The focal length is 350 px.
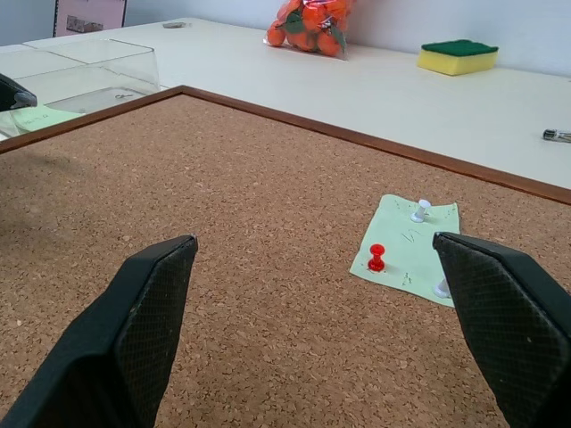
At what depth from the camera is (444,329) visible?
5.45 inches

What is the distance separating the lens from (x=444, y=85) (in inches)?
17.99

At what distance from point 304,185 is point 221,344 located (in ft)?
0.40

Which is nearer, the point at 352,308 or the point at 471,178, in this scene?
the point at 352,308

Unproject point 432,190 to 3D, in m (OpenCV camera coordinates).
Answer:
(0.099, -0.015, 0.222)

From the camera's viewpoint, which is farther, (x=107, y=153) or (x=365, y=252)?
(x=107, y=153)

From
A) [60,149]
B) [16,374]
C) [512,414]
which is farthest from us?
[60,149]

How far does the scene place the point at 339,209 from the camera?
0.668 feet

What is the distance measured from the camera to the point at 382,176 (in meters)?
0.23

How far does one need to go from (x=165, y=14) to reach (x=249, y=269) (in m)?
0.98

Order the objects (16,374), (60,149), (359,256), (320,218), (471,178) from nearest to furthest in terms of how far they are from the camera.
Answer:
(16,374)
(359,256)
(320,218)
(471,178)
(60,149)

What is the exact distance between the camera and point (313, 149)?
0.27 m

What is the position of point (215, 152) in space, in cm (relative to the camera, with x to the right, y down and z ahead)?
(-4.7, -4.5, 26.0)

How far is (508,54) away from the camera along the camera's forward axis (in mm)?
535

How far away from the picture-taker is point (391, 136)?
315 millimetres

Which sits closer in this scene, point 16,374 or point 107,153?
point 16,374

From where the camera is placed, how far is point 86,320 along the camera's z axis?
0.06 meters

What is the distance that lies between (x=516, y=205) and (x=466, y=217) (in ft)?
0.13

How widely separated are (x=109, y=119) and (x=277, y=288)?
24.9 centimetres

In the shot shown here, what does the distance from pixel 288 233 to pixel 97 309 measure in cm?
13.0

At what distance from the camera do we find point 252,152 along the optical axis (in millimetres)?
261

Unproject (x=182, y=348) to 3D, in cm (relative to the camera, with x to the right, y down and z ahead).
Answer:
(-3.6, 5.1, 13.1)

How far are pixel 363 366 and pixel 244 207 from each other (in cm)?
11.1
